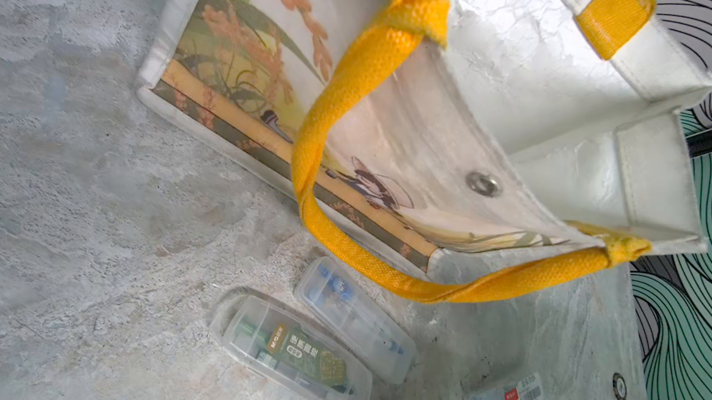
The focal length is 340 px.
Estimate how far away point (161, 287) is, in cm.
24.0
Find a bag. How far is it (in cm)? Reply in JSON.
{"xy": [489, 190], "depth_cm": 13.7}
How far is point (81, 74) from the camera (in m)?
0.24
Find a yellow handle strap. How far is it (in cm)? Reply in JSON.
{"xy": [411, 19], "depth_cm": 10.1}
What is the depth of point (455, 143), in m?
0.13
